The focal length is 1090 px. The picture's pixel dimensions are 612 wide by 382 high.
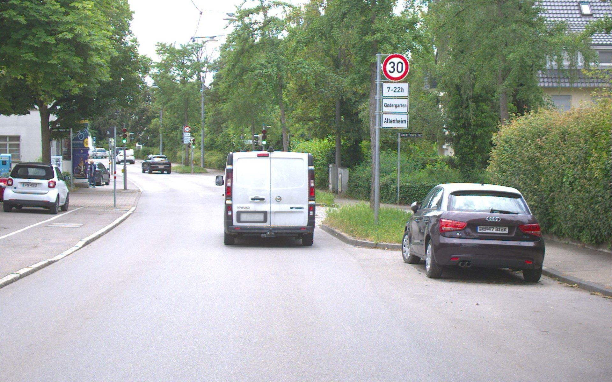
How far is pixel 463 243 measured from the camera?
619 inches

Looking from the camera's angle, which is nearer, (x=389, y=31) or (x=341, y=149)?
(x=389, y=31)

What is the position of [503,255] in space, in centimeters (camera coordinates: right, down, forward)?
(283, 96, 1554)

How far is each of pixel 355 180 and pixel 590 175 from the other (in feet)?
110

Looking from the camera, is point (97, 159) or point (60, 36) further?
point (97, 159)

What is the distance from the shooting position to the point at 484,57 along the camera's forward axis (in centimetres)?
3488

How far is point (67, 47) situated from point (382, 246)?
2063cm

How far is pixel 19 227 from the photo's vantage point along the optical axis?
27.5 meters

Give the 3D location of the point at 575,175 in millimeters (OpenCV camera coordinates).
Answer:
(5258, -216, 21177)

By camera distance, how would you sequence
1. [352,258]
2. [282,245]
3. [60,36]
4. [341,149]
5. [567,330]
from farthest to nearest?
[341,149], [60,36], [282,245], [352,258], [567,330]

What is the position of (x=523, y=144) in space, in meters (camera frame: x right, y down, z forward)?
(4.97, -0.96, 24.72)

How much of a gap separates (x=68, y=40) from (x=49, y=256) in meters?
19.5

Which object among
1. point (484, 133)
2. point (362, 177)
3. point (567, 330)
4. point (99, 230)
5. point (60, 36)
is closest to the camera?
point (567, 330)

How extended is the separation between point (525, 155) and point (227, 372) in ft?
57.6

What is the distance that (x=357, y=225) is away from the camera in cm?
2501

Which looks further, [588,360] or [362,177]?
[362,177]

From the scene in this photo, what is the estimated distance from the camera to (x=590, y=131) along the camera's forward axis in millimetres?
20586

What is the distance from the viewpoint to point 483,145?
43.4 m

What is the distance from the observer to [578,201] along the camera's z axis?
69.1 feet

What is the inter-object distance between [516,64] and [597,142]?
13.0m

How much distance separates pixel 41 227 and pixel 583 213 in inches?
541

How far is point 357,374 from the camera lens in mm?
8255

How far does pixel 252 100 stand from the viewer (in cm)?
6368
